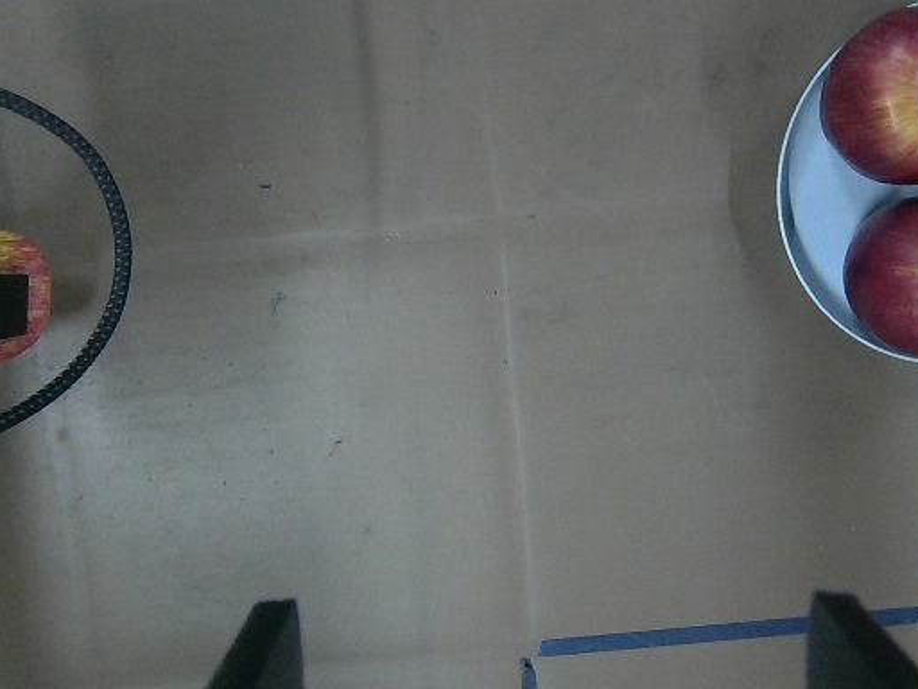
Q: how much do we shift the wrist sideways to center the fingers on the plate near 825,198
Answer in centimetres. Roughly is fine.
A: 16 centimetres right, more or less.
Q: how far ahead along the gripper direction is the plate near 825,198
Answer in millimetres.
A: The plate near 825,198: 278 millimetres.
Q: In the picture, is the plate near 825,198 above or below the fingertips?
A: The plate near 825,198 appears above the fingertips in the picture.
